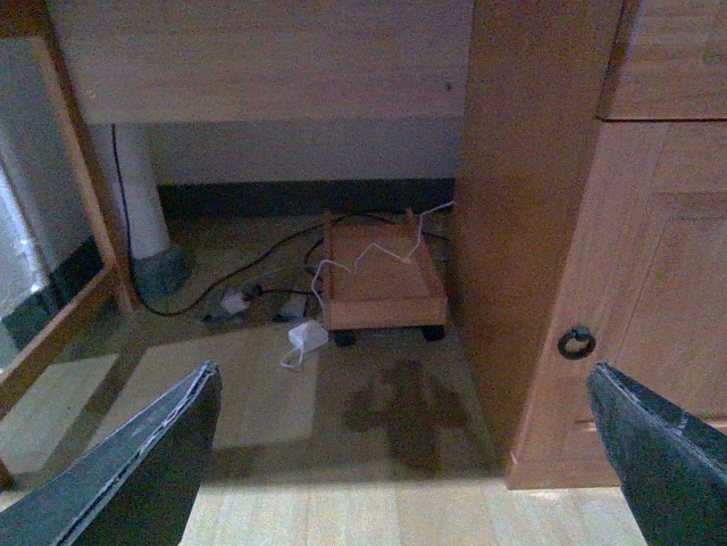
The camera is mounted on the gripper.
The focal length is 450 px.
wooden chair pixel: not in view
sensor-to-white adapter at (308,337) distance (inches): 36.8
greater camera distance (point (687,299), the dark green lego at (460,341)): not in view
